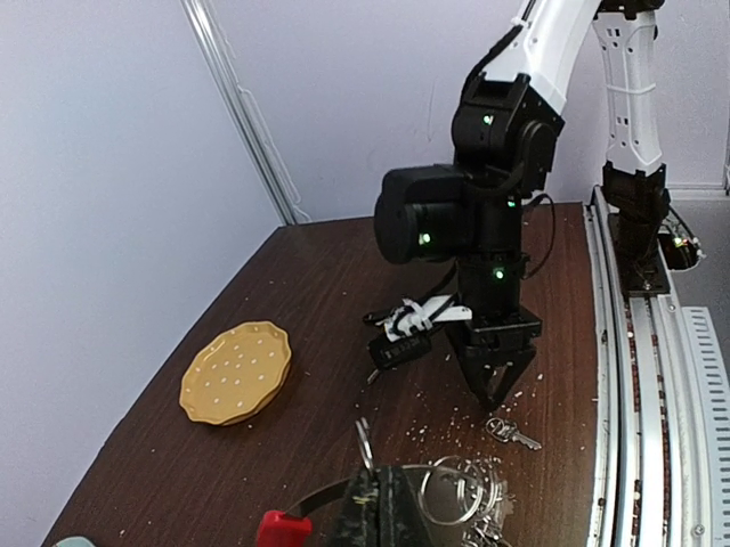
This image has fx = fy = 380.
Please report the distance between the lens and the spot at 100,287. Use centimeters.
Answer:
Around 53.9 cm
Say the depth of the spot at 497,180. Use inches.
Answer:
Around 10.6 in
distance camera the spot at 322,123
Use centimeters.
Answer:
Around 78.0 cm
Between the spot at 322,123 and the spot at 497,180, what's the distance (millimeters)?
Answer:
Around 614 mm
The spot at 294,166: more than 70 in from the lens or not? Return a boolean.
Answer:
False
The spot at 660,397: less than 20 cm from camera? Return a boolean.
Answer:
False
